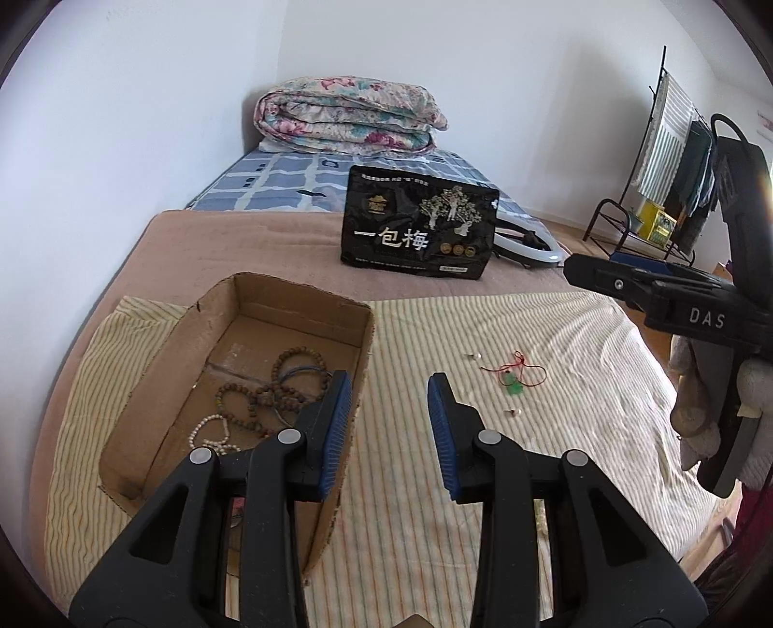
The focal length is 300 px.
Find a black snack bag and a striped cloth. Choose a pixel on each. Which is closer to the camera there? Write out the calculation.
Black snack bag: at (414, 223), depth ≈ 43.3 cm
Striped cloth: at (401, 554), depth ≈ 17.3 cm
Comparison: 17.3 < 43.3
Closer: striped cloth
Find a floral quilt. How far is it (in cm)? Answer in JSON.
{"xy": [336, 114], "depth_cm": 93.2}
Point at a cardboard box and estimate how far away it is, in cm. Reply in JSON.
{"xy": [235, 332], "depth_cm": 30.0}
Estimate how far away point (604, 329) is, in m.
0.435
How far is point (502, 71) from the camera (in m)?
1.207
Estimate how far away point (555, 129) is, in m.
1.447
